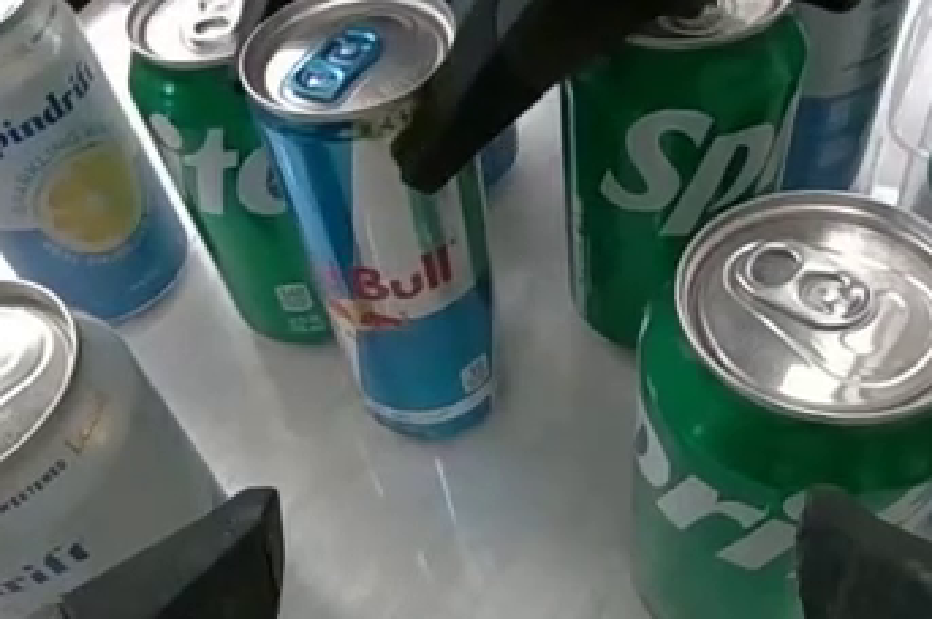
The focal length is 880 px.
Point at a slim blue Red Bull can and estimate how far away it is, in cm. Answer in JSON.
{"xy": [376, 210], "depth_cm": 22.1}
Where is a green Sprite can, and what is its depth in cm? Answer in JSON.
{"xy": [800, 430], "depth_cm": 15.2}
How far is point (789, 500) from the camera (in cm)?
16.0
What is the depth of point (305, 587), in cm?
27.8
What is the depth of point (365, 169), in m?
0.21
